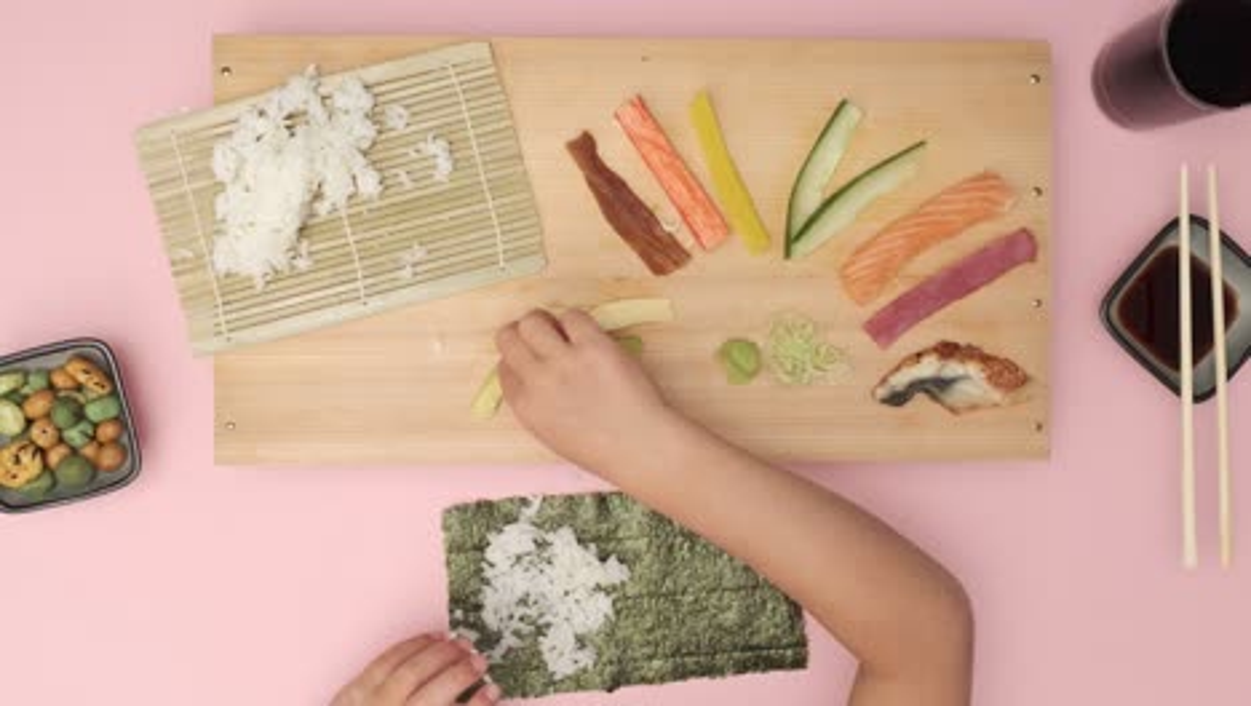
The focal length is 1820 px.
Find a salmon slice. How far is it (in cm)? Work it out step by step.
Pixel: (923, 233)
Edges: (843, 287), (1003, 180)
Size in the image = √((1003 − 843)² + (287 − 180)²) = 192 px
Real size ≈ 10.8 cm
Distance = focal length × real size / size in the image = 1820 × 10.8 / 192 = 102.4 cm
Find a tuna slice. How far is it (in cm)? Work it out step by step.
Pixel: (952, 284)
Edges: (870, 335), (1033, 236)
Size in the image = √((1033 − 870)² + (335 − 236)²) = 191 px
Real size ≈ 10.7 cm
Distance = focal length × real size / size in the image = 1820 × 10.7 / 191 = 102.0 cm
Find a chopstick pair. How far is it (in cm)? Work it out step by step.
Pixel: (1188, 375)
Edges: (1193, 568), (1209, 167)
Size in the image = √((1209 − 1193)² + (568 − 167)²) = 401 px
Real size ≈ 22.6 cm
Distance = focal length × real size / size in the image = 1820 × 22.6 / 401 = 102.6 cm
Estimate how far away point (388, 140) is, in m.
0.993
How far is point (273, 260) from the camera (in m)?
0.982
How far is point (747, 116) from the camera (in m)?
1.009
